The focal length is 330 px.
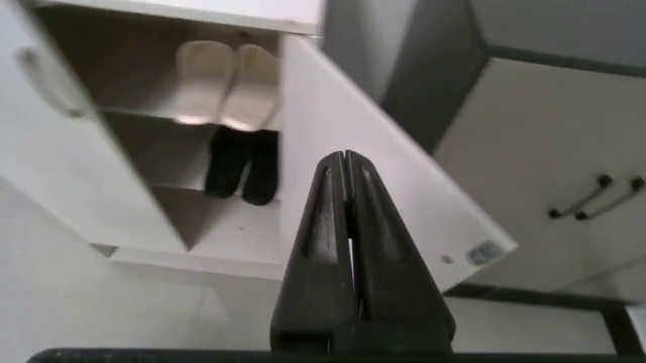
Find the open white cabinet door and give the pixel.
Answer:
(414, 182)

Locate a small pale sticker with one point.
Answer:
(483, 252)

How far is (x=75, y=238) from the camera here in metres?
0.955

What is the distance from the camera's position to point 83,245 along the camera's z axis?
37.51 inches

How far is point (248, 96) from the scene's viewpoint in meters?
0.550

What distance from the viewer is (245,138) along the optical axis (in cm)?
76.5
